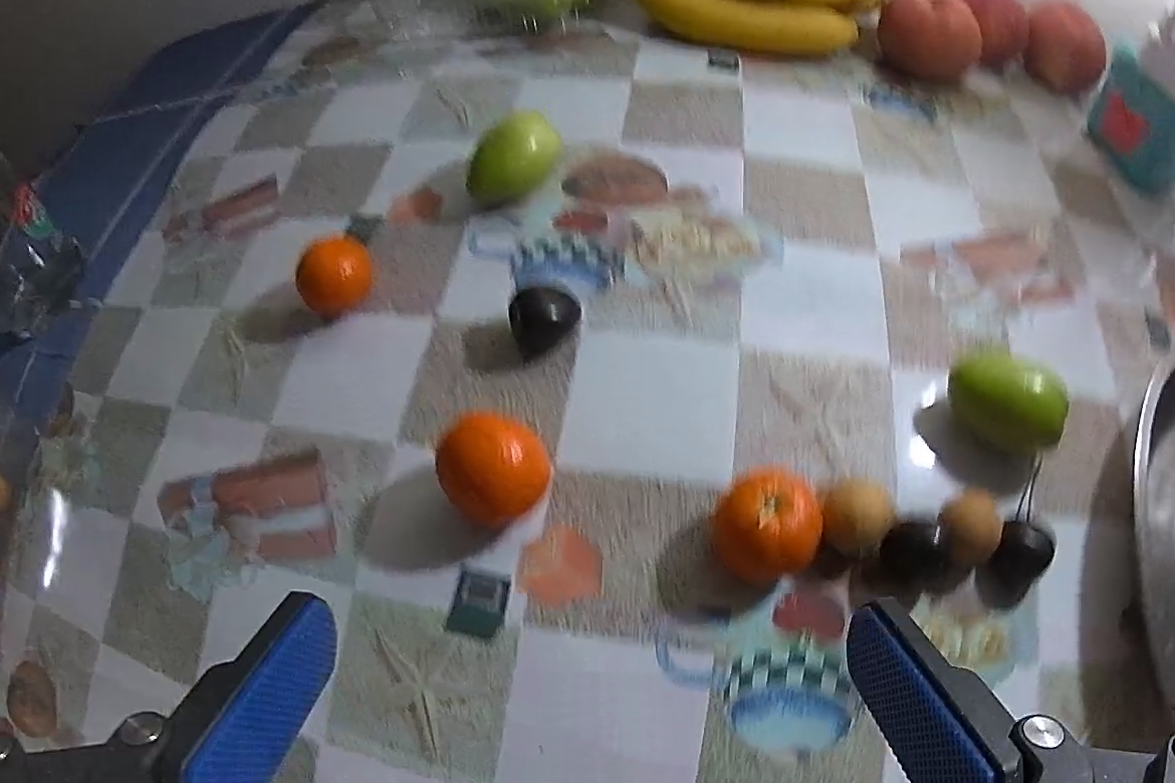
Is it wrong to say the small orange located at (494, 469) isn't to the left of the green fruit located at (1007, 401)?
Answer: Yes.
If someone looked at this image through the back of the sheet, on which side of the green fruit located at (1007, 401) would they see the small orange located at (494, 469), right or left?
Answer: Right.
